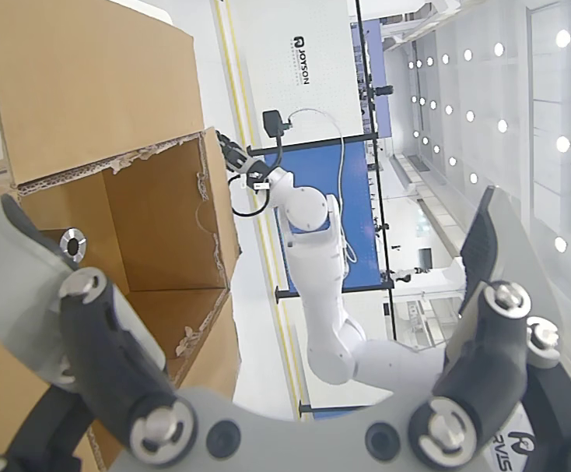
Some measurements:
what is distance of the surface at (x=52, y=196) to the camera
Tell me briefly.

Roughly 422 millimetres from the viewpoint.

Looking at this photo, what's the depth of the box at (x=172, y=216)? Tell me briefly.

Roughly 521 millimetres.

What depth would a depth sensor at the camera report for the surface at (x=440, y=8)? Tell me briefly.

Around 5363 millimetres.

How much more depth does the surface at (x=563, y=149) have than the surface at (x=142, y=7)? Tell me briefly.

The surface at (x=563, y=149) is farther by 3926 millimetres.

For the surface at (x=317, y=394) and the surface at (x=322, y=267), how much farther from the camera is the first? Tell me briefly.

Just about 3486 millimetres.

In this picture, how far from the camera is the surface at (x=223, y=219)? Tell me briefly.

537 millimetres or so.

In three-dimensional space, how far apart are the surface at (x=317, y=394) and the surface at (x=52, y=196)? Tell me briefly.

About 4144 millimetres, straight-line.

